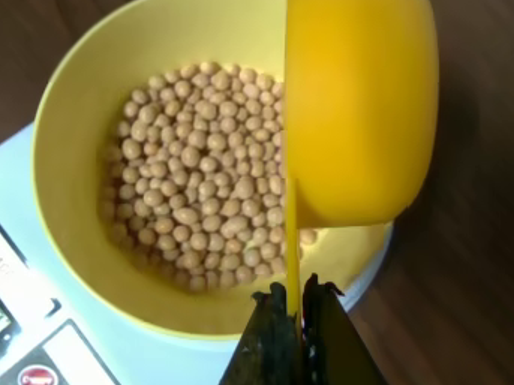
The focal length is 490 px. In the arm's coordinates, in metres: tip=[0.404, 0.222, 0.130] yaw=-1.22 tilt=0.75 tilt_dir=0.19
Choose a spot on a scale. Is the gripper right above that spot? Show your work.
Scale: at (23, 357)
Spot straight below the gripper: (282, 336)
Offset right in the picture ~ -0.088 m
Offset up in the picture ~ -0.014 m
Picture right, in the arm's axes = (cos(yaw), sin(yaw)) = (cos(-1.22), sin(-1.22)) = (0.344, -0.939)
Picture up, in the arm's axes = (-sin(yaw), cos(yaw)) = (0.939, 0.344)
Move = offset right * picture right + offset up * picture up = -0.088 * (0.344, -0.939) + (-0.014) * (0.939, 0.344) = (-0.043, 0.078) m
Target = tip + move = (0.404, 0.222) + (-0.043, 0.078) = (0.361, 0.300) m
Distance to move = sqrt((-0.043)**2 + 0.078**2) = 0.089 m
Lined up (within 0.02 m)? 0.089 >= 0.02, so no
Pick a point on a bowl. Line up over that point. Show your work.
Bowl: at (206, 20)
Spot straight below the gripper: (282, 336)
Offset right in the picture ~ -0.021 m
Offset up in the picture ~ 0.109 m
Picture right, in the arm's axes = (cos(yaw), sin(yaw)) = (cos(-1.22), sin(-1.22)) = (0.344, -0.939)
Picture up, in the arm's axes = (-sin(yaw), cos(yaw)) = (0.939, 0.344)
Move = offset right * picture right + offset up * picture up = -0.021 * (0.344, -0.939) + 0.109 * (0.939, 0.344) = (0.095, 0.057) m
Target = tip + move = (0.404, 0.222) + (0.095, 0.057) = (0.499, 0.279) m
Distance to move = sqrt(0.095**2 + 0.057**2) = 0.111 m
Lined up before the move (within 0.02 m)? 0.111 >= 0.02, so no
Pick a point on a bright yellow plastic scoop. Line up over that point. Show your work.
Bright yellow plastic scoop: at (363, 39)
Spot straight below the gripper: (282, 336)
Offset right in the picture ~ 0.013 m
Offset up in the picture ~ 0.055 m
Picture right, in the arm's axes = (cos(yaw), sin(yaw)) = (cos(-1.22), sin(-1.22)) = (0.344, -0.939)
Picture up, in the arm's axes = (-sin(yaw), cos(yaw)) = (0.939, 0.344)
Move = offset right * picture right + offset up * picture up = 0.013 * (0.344, -0.939) + 0.055 * (0.939, 0.344) = (0.056, 0.007) m
Target = tip + move = (0.404, 0.222) + (0.056, 0.007) = (0.460, 0.229) m
Distance to move = sqrt(0.056**2 + 0.007**2) = 0.056 m
Lined up before the move (within 0.02 m)? 0.056 >= 0.02, so no
